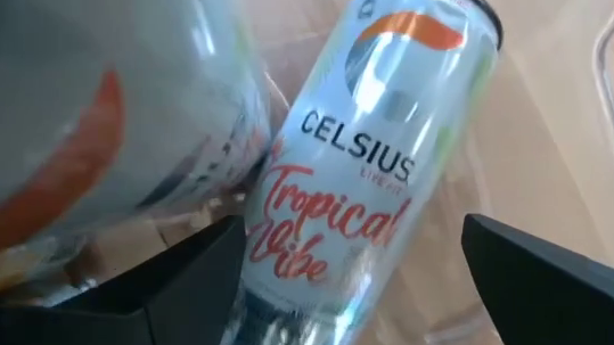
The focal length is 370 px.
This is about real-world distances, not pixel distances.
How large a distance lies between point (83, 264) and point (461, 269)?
16.1 cm

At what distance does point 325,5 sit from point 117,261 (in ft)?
0.456

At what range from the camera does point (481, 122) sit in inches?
6.18

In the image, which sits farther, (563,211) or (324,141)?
(563,211)

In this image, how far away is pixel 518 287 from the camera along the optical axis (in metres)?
0.079

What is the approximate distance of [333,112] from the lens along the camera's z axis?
0.110 meters

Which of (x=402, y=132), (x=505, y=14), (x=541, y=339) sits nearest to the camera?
(x=541, y=339)

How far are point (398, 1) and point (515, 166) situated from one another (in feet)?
0.310

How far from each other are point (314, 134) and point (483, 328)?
0.392ft

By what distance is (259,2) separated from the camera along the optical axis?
0.510 ft

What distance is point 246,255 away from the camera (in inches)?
4.45

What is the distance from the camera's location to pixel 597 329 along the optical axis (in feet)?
0.194

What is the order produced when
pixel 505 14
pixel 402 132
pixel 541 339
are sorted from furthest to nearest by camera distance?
1. pixel 505 14
2. pixel 402 132
3. pixel 541 339

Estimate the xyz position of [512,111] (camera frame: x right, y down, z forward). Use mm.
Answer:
(90, -27, 157)

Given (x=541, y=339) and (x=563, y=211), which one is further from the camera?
(x=563, y=211)

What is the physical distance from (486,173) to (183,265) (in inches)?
5.26

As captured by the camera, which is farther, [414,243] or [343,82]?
[414,243]

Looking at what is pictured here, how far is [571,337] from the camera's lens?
0.213ft

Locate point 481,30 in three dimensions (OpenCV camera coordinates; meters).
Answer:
(0.053, -0.043, 0.109)

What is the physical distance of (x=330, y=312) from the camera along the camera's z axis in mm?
112

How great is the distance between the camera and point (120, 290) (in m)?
0.064

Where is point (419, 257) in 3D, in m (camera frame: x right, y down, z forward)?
(0.049, 0.037, 0.158)

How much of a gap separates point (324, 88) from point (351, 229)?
44 mm
